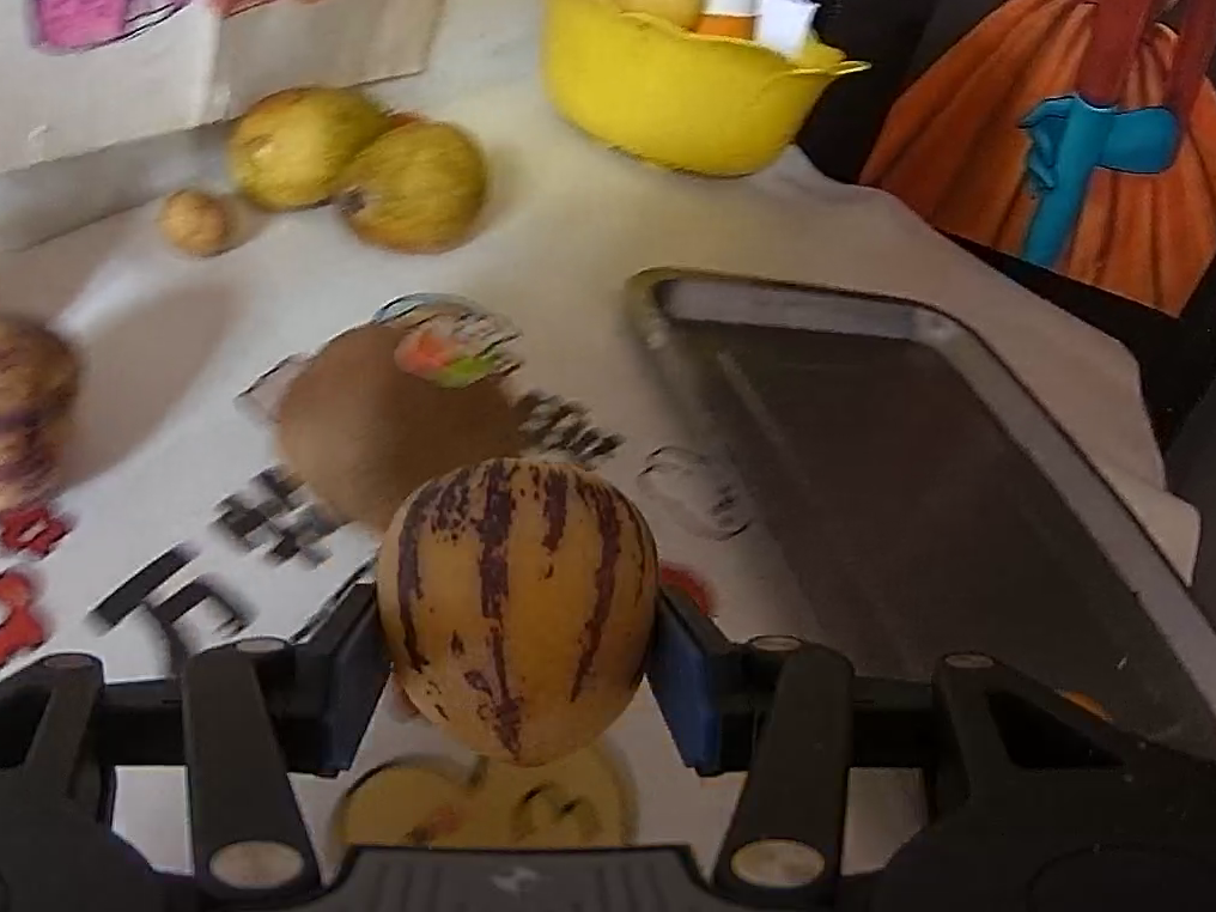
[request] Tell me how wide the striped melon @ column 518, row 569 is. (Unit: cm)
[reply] ~4.2 cm
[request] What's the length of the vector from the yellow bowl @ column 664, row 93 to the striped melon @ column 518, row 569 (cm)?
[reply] ~40.4 cm
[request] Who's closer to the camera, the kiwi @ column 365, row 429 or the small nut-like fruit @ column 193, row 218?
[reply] the kiwi
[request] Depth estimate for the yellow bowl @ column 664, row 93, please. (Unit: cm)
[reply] ~47.2 cm
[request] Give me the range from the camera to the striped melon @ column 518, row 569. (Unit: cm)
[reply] ~12.7 cm
